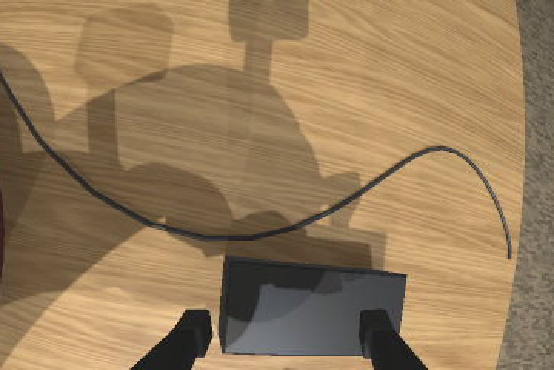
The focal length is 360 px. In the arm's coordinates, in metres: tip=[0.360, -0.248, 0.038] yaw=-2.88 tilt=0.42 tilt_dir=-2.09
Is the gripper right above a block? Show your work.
Block: pixel (300, 307)
Where the gripper would land: (271, 312)
Offset right in the image ≈ 0.015 m
Offset up in the image ≈ 0.001 m
Image right, in the arm's axes = (cos(yaw), sin(yaw)) = (cos(-2.88), sin(-2.88)) = (-0.966, -0.259)
Image up, in the arm's axes = (-sin(yaw), cos(yaw)) = (0.259, -0.966)
Move = offset right × image right + offset up × image up = 0.015 × (-0.966, -0.259) + 0.001 × (0.259, -0.966) = (-0.014, -0.005) m
Goal = tip + move = (0.360, -0.248) + (-0.014, -0.005) = (0.346, -0.253) m
Length of the move = √((-0.014)² + (-0.005)²) = 0.015 m
Lined up (within 0.02 m)? 0.015 < 0.02, so yes
